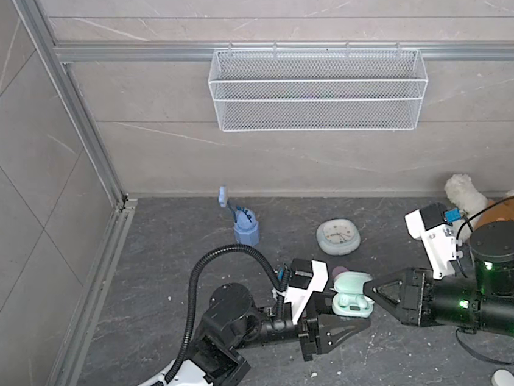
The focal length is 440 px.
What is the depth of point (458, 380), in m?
0.91
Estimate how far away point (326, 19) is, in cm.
89.6
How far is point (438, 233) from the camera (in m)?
0.53
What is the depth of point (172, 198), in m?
1.22
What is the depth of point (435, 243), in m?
0.54
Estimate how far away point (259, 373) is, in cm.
91.0
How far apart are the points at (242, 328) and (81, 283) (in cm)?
68.7
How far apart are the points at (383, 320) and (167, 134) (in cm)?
69.4
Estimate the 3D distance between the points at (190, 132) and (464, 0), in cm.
67.1
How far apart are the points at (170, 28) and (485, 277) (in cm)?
80.1
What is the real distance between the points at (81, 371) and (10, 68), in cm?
60.5
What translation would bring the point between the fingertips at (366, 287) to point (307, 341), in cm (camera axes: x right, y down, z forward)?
-7.9, 7.4, 0.9
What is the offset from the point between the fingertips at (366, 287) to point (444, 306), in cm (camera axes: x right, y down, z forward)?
7.5, 1.0, -9.3
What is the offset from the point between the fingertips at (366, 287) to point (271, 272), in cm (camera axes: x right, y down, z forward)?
-12.5, -2.3, -2.6
